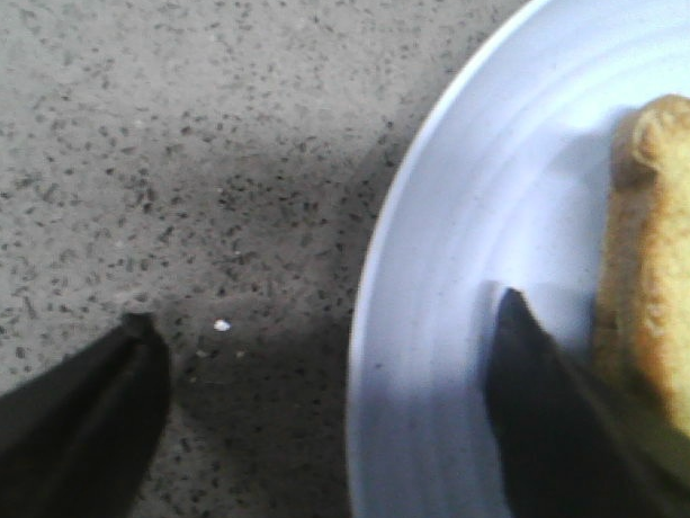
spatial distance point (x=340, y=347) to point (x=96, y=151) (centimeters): 7.8
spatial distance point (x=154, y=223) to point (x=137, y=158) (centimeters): 1.7
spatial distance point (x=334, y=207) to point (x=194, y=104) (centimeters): 4.5
